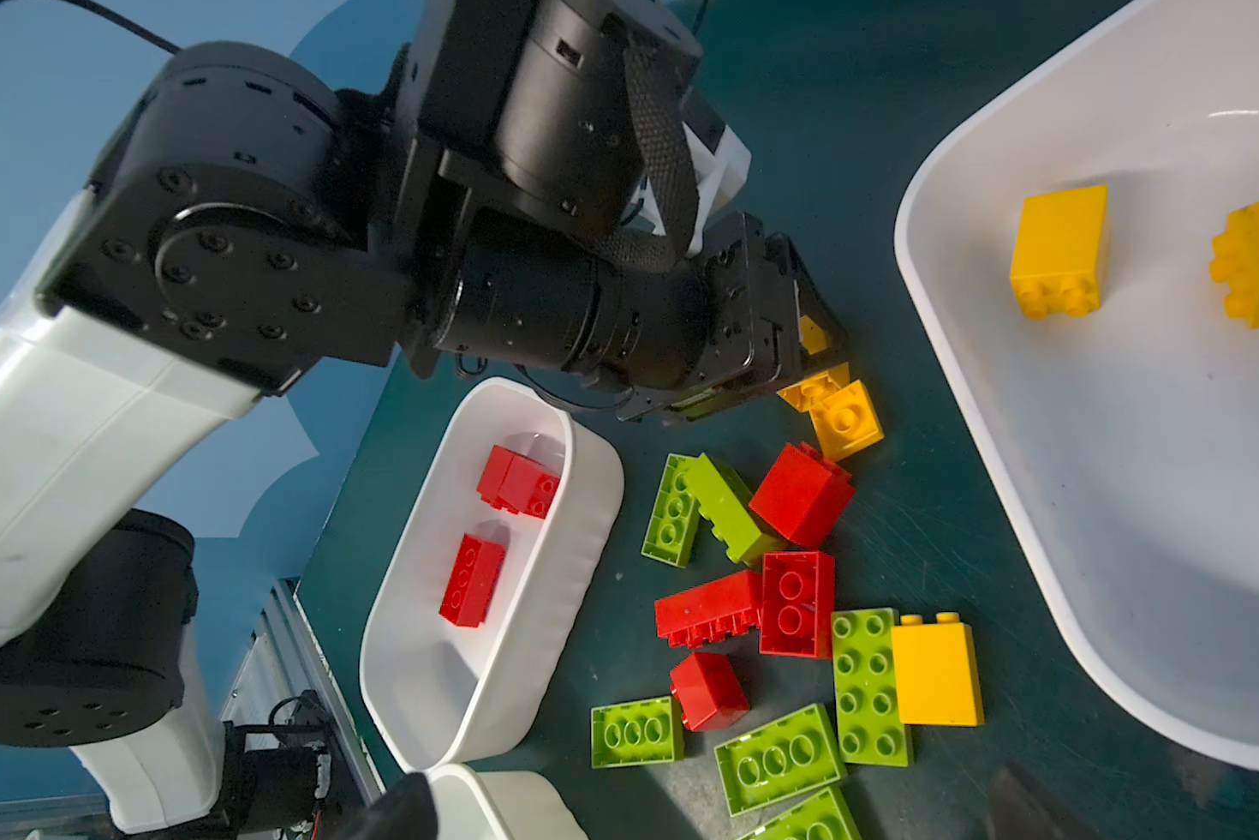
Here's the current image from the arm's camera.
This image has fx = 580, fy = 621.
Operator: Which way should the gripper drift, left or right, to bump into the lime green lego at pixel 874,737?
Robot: Right
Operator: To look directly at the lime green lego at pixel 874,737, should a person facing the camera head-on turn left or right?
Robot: Left
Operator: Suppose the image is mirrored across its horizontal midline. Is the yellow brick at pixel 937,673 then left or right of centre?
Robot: Right
